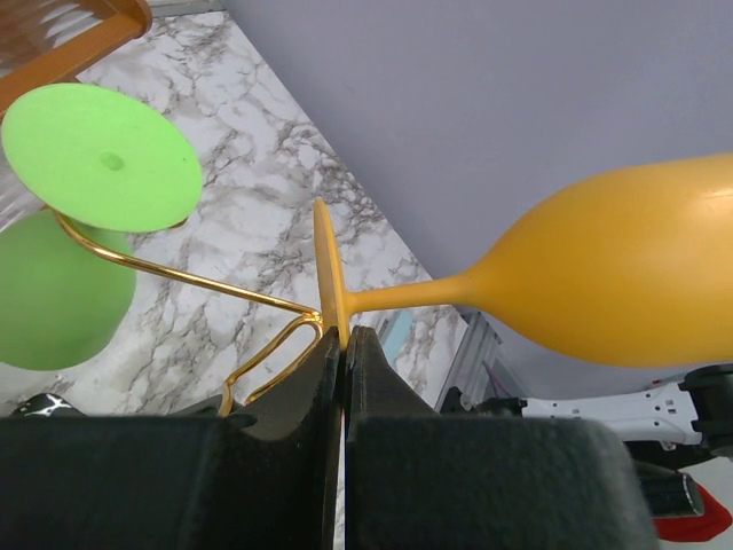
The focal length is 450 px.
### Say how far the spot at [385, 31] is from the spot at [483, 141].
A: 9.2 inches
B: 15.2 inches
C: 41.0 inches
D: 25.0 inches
A: 9.2 inches

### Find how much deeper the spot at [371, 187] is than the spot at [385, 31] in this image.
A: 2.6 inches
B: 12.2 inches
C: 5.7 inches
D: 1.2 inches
C: 5.7 inches

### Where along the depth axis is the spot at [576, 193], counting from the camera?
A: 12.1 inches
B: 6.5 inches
B: 6.5 inches

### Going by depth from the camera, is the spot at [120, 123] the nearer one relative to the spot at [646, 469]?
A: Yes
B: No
A: Yes

